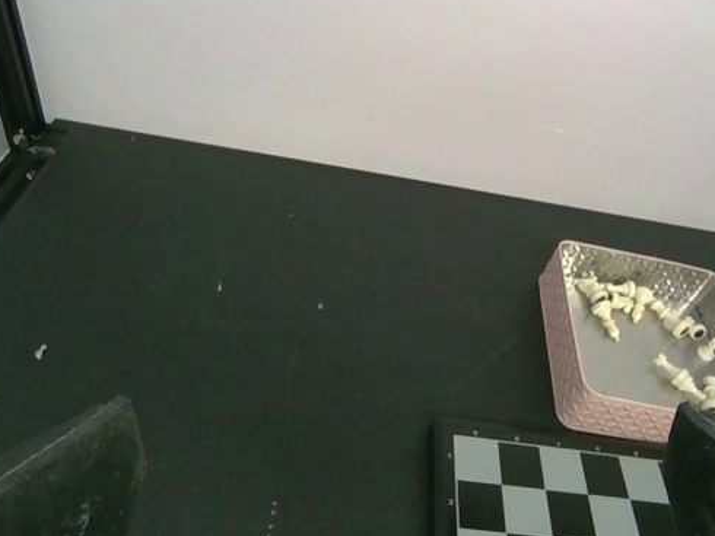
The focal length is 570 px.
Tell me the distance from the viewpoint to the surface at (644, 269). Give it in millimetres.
545 mm, roughly.
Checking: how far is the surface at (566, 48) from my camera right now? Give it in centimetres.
Estimated at 54.3 cm.
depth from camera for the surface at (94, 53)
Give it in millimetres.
Roughly 581 mm.
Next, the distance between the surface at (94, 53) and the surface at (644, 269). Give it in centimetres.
About 59.0 cm, straight-line.
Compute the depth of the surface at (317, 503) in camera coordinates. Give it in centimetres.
It's about 38.0 cm away.
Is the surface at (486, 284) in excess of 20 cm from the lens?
yes
